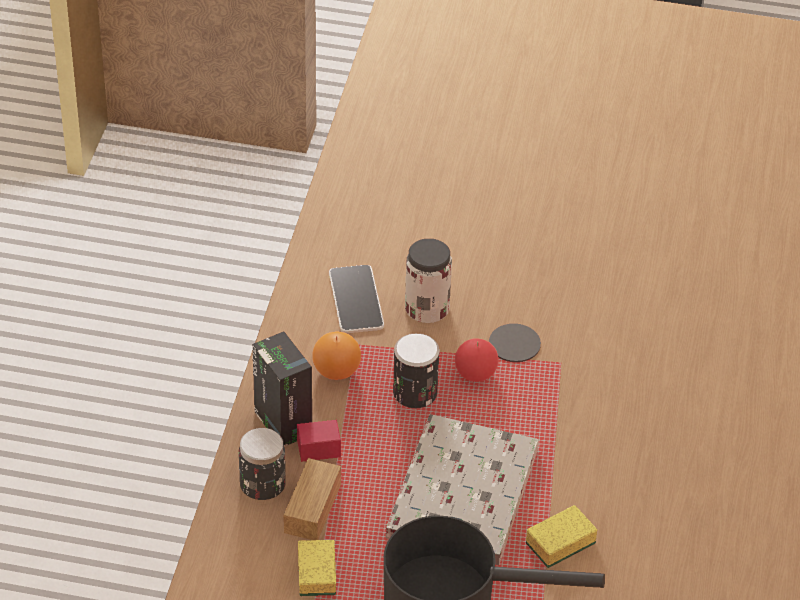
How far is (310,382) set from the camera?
12.386 ft

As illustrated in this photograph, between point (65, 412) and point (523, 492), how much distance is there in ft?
5.267

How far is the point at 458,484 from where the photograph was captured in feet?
12.345

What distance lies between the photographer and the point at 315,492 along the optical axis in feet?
12.208

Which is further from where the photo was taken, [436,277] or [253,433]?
[436,277]

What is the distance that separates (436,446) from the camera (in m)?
3.819

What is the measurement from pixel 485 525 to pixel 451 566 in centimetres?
8.7

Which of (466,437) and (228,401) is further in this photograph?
(228,401)

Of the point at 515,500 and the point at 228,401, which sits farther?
the point at 228,401

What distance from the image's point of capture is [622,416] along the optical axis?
3.911 metres

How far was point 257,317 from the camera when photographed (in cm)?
531.6

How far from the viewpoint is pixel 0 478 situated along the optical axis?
16.292 ft

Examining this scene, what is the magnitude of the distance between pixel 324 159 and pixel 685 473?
96.1 cm

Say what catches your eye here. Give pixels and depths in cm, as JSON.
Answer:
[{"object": "can", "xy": [415, 371], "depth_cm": 384.4}, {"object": "jar", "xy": [428, 280], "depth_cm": 397.3}]

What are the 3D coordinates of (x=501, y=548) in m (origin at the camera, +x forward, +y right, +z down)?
(3.672, 0.158, 0.387)

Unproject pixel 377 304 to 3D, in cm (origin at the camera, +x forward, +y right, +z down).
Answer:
(407.1, -3.9, 0.8)

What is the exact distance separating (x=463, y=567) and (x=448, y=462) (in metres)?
0.198

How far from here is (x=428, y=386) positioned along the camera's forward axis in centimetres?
387.8
